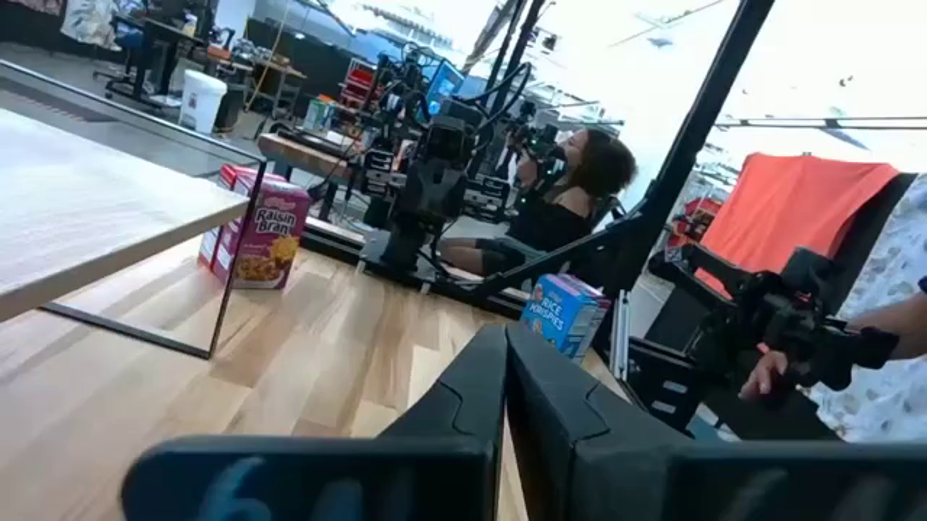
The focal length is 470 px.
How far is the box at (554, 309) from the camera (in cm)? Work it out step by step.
Actual size ≈ 9.2 cm
Edges: (530, 297), (595, 329)
Size in pixels = √((595 - 530)² + (329 - 297)²) = 72 px
Depth = focal length × actual size / size in pixels = 470 × 9.2 / 72 = 60.1 cm
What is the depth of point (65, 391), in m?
0.314
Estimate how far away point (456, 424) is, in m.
0.061
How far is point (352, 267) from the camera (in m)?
0.742
